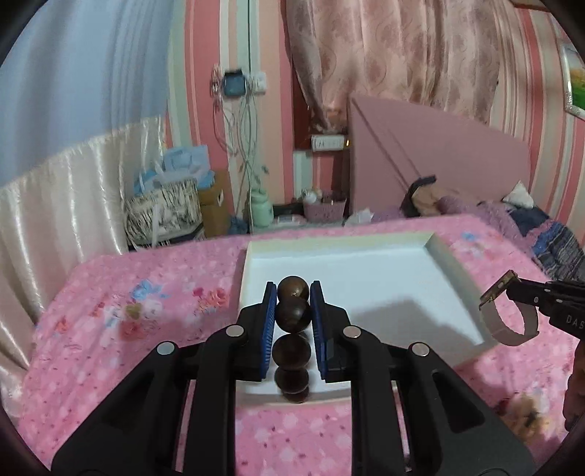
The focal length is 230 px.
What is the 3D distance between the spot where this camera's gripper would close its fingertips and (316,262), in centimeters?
20.9

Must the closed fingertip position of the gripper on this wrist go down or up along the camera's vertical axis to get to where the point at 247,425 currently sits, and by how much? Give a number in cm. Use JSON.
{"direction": "down", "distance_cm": 14.1}

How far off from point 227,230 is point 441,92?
129.3 cm

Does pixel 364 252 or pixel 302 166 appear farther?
pixel 302 166

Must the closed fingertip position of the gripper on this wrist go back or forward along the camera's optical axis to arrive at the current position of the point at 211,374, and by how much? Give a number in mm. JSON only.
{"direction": "back", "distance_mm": 77}

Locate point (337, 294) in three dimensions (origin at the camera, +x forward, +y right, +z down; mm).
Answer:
(287, 59, 80)

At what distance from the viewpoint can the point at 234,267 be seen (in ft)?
1.086

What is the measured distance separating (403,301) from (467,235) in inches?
10.40

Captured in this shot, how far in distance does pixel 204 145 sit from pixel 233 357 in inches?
37.55

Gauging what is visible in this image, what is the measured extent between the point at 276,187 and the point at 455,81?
1194 mm

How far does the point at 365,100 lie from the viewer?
2.603ft

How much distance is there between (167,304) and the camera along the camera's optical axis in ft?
0.868

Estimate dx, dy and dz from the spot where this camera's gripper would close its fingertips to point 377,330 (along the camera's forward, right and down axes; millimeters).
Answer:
(106, 101, 79)

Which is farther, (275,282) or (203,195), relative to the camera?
(203,195)

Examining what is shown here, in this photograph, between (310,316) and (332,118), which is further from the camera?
(332,118)

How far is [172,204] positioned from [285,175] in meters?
0.557

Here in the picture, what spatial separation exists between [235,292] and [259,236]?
0.434 feet

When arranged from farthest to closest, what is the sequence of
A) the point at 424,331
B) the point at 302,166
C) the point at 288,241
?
the point at 302,166 → the point at 288,241 → the point at 424,331

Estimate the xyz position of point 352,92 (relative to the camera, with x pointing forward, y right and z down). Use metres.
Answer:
(0.808, 0.257, -0.605)

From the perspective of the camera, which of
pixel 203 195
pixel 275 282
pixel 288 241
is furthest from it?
pixel 203 195

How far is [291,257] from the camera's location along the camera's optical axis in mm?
341

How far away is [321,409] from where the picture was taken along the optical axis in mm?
164

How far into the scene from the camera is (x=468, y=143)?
0.927 meters

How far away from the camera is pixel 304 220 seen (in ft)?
3.326

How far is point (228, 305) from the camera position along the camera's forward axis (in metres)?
0.274

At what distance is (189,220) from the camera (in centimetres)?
59.2

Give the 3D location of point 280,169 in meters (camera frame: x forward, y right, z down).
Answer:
(0.969, -0.051, -0.281)
